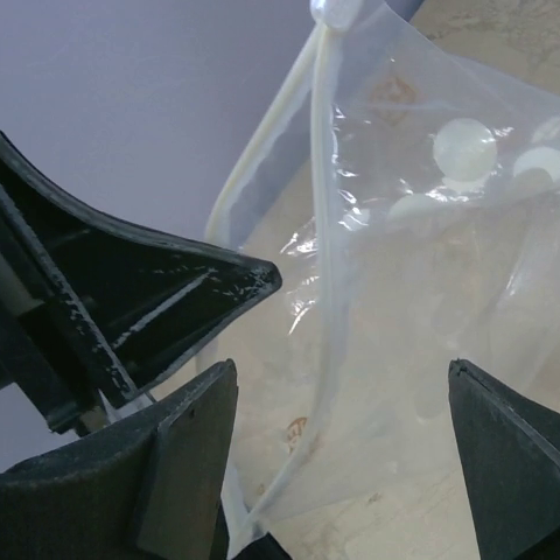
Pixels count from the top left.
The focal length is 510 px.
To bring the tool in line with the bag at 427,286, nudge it right.
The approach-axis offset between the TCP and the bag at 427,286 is 27.2 centimetres.
